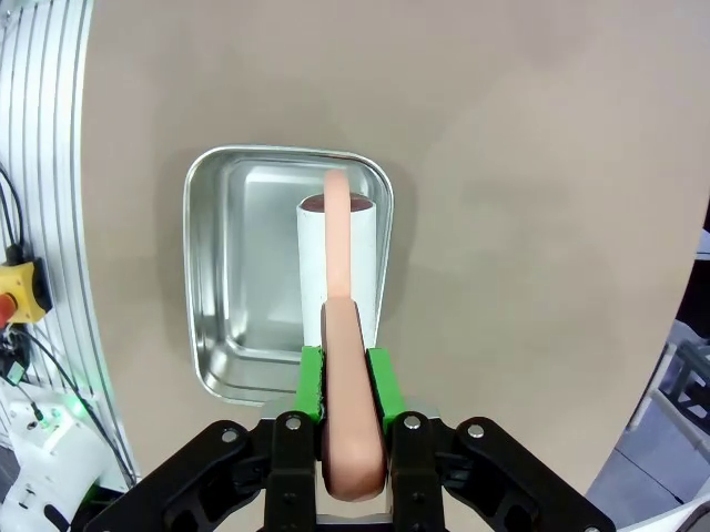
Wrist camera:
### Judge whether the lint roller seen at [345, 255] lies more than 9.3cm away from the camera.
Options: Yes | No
Yes

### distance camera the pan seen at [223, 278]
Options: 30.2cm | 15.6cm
30.2cm

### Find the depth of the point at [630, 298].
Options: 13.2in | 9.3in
13.2in

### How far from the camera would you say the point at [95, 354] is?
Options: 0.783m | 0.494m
0.494m

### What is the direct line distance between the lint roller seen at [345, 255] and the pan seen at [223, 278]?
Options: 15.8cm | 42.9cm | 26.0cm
15.8cm

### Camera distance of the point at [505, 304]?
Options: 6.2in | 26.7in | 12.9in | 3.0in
12.9in

